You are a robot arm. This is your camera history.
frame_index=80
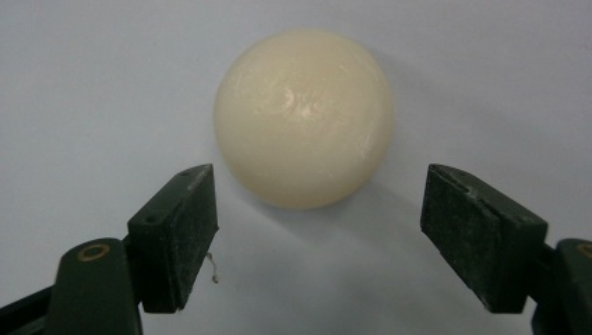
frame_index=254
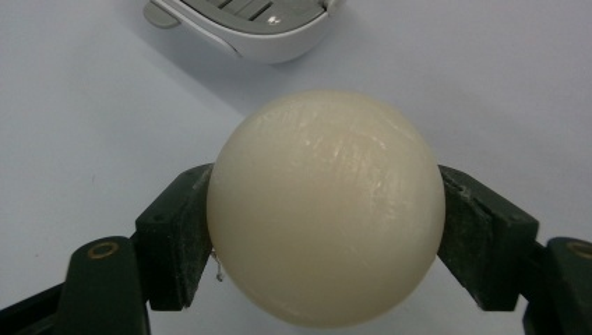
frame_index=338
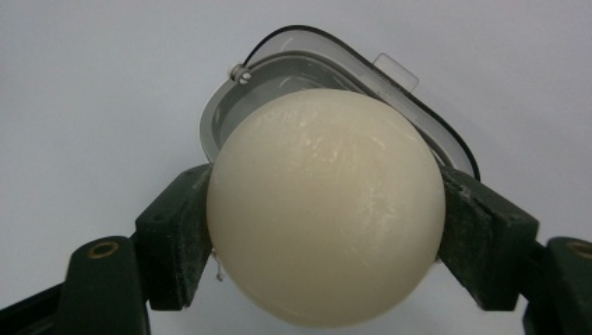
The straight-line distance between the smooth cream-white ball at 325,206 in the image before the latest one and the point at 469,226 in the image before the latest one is 3.6 cm.
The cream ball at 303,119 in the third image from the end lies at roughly 9.9 cm from the camera.
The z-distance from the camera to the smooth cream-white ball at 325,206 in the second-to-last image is 7.5 cm.
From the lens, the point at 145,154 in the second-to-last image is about 17.9 cm away.
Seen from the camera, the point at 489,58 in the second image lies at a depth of 17.0 cm.
